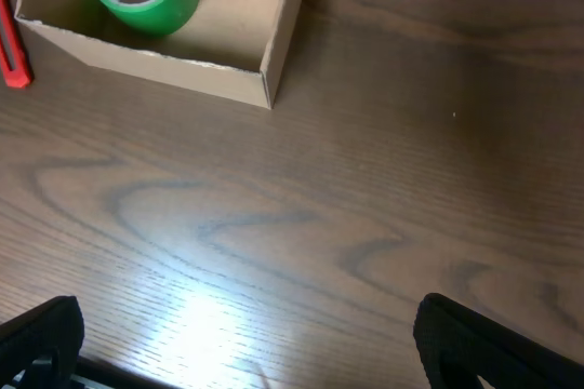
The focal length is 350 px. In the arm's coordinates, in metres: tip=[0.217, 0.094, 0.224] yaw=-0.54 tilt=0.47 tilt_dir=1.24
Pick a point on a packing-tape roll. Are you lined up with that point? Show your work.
Packing-tape roll: at (155, 19)
Spot straight below the gripper: (274, 239)
Offset right in the picture ≈ -0.104 m
Offset up in the picture ≈ 0.193 m
Picture right, in the arm's axes = (cos(yaw), sin(yaw)) = (cos(-0.54), sin(-0.54)) = (0.858, -0.514)
Picture up, in the arm's axes = (-sin(yaw), cos(yaw)) = (0.514, 0.858)
Move = offset right * picture right + offset up * picture up = -0.104 * (0.858, -0.514) + 0.193 * (0.514, 0.858) = (0.010, 0.219) m
New position = tip + move = (0.217, 0.094) + (0.010, 0.219) = (0.227, 0.313) m
Length of the move = sqrt(0.010^2 + 0.219^2) = 0.219 m
Lined up (within 0.02 m)? 0.219 >= 0.02, so no
